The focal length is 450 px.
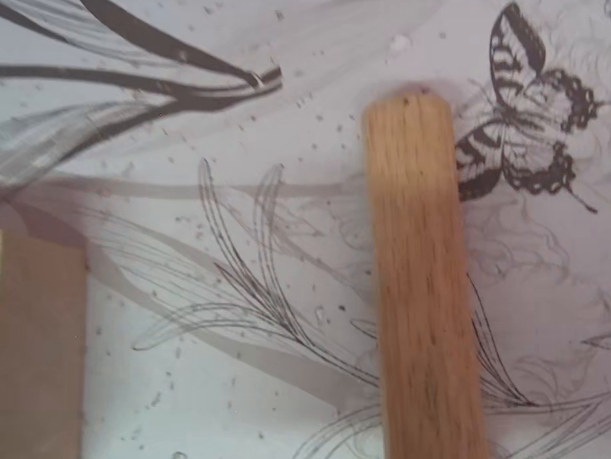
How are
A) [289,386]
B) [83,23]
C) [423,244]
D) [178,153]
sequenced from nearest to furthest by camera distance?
1. [423,244]
2. [289,386]
3. [178,153]
4. [83,23]

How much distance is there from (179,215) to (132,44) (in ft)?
0.24

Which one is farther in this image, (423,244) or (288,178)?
(288,178)

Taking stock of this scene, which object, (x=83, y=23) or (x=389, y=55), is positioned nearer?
(x=389, y=55)

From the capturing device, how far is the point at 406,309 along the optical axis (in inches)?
5.78

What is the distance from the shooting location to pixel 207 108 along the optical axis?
0.657 feet

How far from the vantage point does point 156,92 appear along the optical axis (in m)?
0.21

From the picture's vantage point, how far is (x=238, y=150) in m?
0.19

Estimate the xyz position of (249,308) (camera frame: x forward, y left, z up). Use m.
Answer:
(0.179, 0.020, -0.028)

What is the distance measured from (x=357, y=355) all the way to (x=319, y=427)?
27 millimetres

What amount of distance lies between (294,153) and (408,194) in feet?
0.18

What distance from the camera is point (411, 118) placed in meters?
0.16

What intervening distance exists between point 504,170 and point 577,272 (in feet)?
0.15

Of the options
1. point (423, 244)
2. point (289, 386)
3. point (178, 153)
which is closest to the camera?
point (423, 244)

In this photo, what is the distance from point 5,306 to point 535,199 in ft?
0.60

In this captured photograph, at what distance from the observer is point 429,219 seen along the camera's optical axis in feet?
0.49

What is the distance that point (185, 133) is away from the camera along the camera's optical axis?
0.655ft

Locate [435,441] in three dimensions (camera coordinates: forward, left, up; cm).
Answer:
(13.5, -4.1, -6.2)

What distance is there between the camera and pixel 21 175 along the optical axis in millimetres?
210

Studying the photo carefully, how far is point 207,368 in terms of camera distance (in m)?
0.18

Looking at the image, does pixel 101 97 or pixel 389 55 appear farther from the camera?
pixel 101 97

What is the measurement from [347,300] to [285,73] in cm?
9.2

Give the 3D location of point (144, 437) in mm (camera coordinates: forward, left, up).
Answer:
(177, 56, -71)
